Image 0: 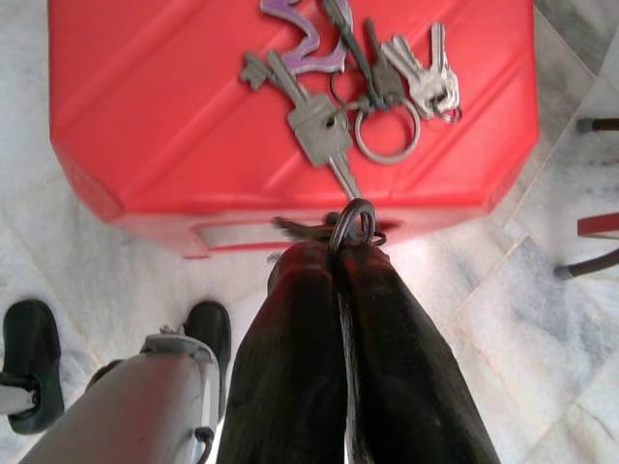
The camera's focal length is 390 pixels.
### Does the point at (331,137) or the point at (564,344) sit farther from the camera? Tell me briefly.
the point at (564,344)

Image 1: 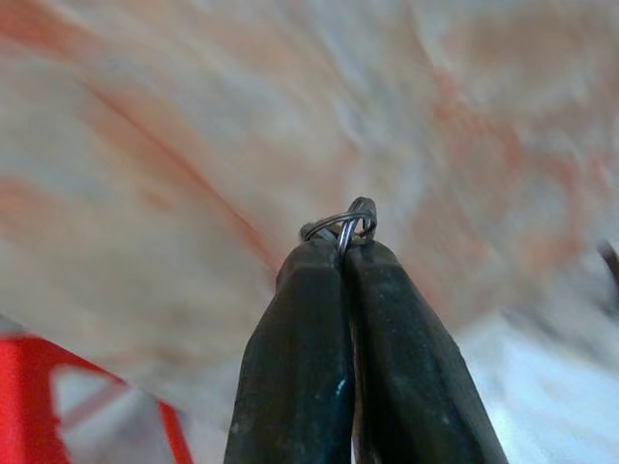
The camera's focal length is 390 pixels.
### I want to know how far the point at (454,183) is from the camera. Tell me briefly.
Maybe 308 mm.

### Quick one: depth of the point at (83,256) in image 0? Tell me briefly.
Depth: 606 mm.

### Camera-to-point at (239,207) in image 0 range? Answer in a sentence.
It's about 202 mm away.

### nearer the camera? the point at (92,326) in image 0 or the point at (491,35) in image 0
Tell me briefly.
Looks like the point at (491,35) in image 0.

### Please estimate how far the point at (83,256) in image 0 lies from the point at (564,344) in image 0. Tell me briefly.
830 mm

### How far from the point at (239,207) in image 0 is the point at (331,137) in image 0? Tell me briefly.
59 mm

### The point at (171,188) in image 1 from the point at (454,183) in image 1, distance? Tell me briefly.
215 mm

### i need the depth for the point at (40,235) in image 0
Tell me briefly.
About 602 mm from the camera.

